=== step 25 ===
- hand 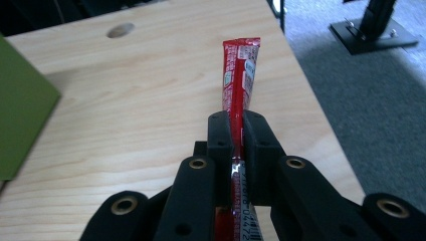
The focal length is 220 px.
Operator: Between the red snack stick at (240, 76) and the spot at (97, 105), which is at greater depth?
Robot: spot at (97, 105)
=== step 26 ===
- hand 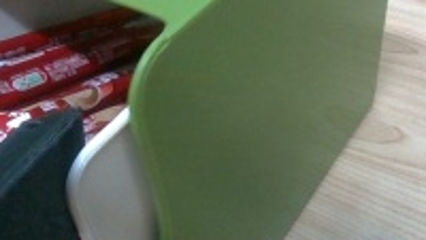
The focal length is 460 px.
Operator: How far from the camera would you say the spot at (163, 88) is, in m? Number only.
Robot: 0.090
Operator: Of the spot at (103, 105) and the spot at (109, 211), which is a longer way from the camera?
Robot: spot at (103, 105)
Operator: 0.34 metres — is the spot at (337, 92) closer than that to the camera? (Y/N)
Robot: Y.
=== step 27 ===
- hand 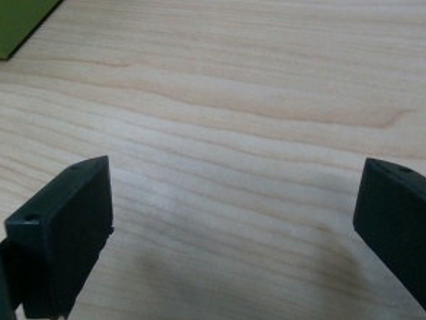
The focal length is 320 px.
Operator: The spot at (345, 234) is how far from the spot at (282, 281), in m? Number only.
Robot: 0.028
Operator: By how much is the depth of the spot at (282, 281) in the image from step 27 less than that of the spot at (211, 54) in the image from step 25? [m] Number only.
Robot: 0.173
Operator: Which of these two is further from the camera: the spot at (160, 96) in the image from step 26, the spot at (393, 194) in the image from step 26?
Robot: spot at (393, 194) in the image from step 26
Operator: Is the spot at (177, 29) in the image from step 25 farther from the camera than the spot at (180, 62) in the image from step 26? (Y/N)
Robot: Y.
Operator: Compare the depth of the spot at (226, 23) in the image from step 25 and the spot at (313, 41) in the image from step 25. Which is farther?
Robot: spot at (313, 41) in the image from step 25
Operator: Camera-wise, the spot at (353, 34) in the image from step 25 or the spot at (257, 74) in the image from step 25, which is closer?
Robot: spot at (257, 74) in the image from step 25
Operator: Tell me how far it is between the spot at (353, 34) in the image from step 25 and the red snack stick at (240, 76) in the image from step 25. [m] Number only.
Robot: 1.322
